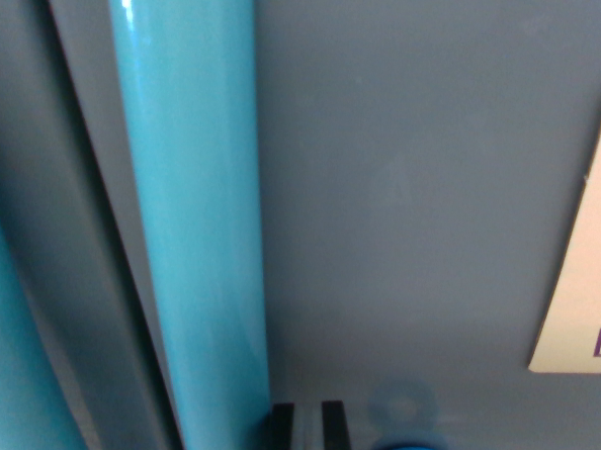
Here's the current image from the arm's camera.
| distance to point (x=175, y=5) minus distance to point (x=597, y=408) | -8 cm |
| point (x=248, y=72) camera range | 11 cm |
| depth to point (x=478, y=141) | 13 cm |
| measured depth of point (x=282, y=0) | 12 cm |
